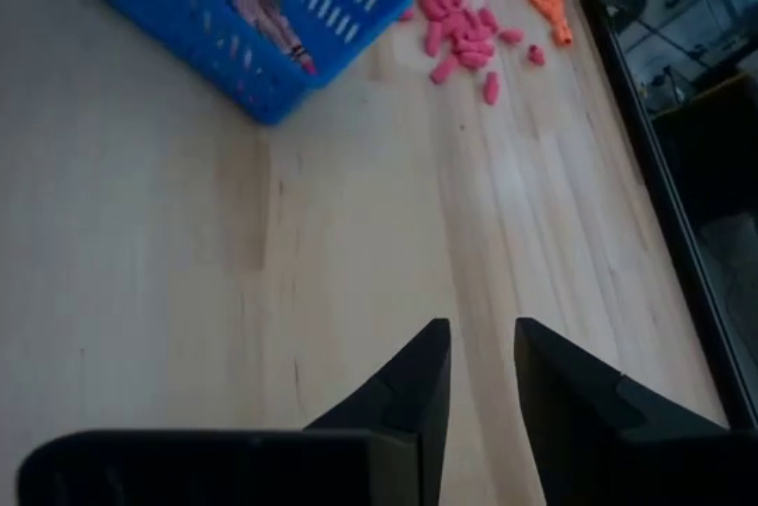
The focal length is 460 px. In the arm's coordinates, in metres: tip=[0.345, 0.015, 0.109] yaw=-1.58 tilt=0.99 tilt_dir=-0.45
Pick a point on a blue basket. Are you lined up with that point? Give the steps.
Blue basket: at (201, 28)
Spot straight below the gripper: (311, 410)
Offset right in the image ≈ -0.085 m
Offset up in the image ≈ 0.145 m
Image right, in the arm's axes = (cos(yaw), sin(yaw)) = (cos(-1.58), sin(-1.58)) = (-0.009, -1.000)
Image up, in the arm's axes = (-sin(yaw), cos(yaw)) = (1.000, -0.009)
Move = offset right × image right + offset up × image up = -0.085 × (-0.009, -1.000) + 0.145 × (1.000, -0.009) = (0.146, 0.084) m
Goal = tip + move = (0.345, 0.015) + (0.146, 0.084) = (0.491, 0.099) m
Distance to move = √(0.146² + 0.084²) = 0.168 m
Lined up (within 0.02 m)? 0.168 ≥ 0.02, so no
